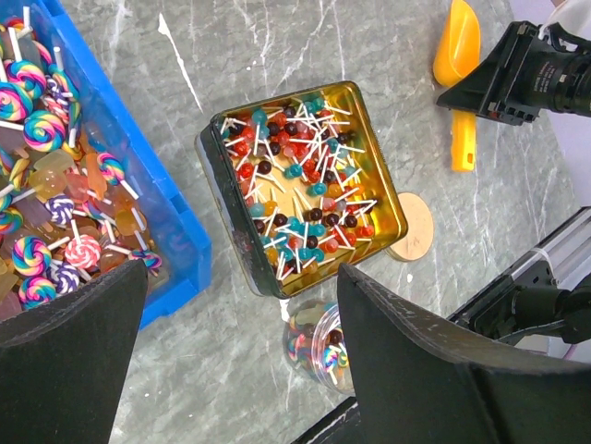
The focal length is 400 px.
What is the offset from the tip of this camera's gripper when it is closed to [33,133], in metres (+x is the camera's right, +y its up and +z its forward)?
(-0.148, 0.075, 0.093)

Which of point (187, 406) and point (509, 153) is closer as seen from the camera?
point (187, 406)

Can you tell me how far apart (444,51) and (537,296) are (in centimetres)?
34.4

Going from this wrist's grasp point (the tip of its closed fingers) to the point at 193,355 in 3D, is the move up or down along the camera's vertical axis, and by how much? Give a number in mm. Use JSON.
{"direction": "down", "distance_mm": 101}

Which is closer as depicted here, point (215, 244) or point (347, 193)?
point (215, 244)

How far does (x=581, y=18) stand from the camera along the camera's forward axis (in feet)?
1.450

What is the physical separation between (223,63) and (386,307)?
360mm

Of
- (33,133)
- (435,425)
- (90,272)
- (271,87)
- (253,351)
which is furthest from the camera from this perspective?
(271,87)

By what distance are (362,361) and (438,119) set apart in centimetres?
51.0

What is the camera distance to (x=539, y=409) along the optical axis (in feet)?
0.165

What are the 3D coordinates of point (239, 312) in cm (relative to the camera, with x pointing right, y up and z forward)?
(-5.4, -8.6, 37.7)

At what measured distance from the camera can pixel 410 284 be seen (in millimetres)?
497

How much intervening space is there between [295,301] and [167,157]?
190 millimetres

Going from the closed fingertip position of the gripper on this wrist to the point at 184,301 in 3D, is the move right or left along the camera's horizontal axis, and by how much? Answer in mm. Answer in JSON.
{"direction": "left", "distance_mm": 64}

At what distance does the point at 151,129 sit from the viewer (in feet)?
1.153

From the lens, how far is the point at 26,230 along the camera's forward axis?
0.862 feet

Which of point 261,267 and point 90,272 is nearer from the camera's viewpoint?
point 90,272

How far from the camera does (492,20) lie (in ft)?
2.169

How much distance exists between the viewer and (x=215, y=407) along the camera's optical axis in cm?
35.4

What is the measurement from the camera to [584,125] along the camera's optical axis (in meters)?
0.699

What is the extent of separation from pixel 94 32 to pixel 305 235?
0.874ft

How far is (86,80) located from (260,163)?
0.625 feet

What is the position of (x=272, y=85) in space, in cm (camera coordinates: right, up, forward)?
(-2.5, 14.6, 42.6)

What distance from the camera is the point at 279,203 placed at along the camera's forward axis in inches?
16.12

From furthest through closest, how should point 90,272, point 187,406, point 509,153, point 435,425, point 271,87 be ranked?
point 509,153 → point 271,87 → point 187,406 → point 90,272 → point 435,425

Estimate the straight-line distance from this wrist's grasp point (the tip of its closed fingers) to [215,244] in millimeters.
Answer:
231

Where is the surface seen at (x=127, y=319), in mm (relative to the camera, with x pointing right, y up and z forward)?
(-54, -31, 122)
